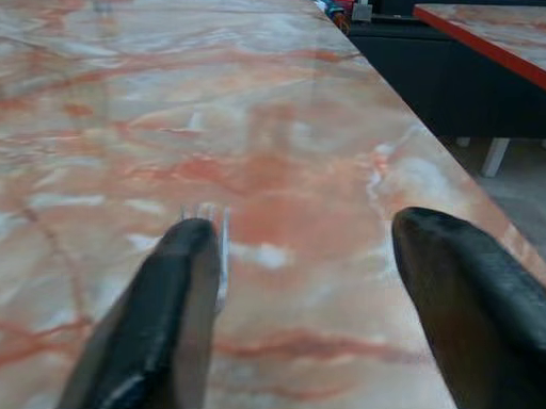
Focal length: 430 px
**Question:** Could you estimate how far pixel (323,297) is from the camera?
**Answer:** 18.1 centimeters

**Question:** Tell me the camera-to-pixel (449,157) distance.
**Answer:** 29.2 centimeters

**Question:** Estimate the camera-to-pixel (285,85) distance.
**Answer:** 39.1 centimeters

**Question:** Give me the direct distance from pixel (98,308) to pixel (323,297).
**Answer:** 9.0 centimeters

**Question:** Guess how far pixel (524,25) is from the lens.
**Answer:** 67.2 centimeters

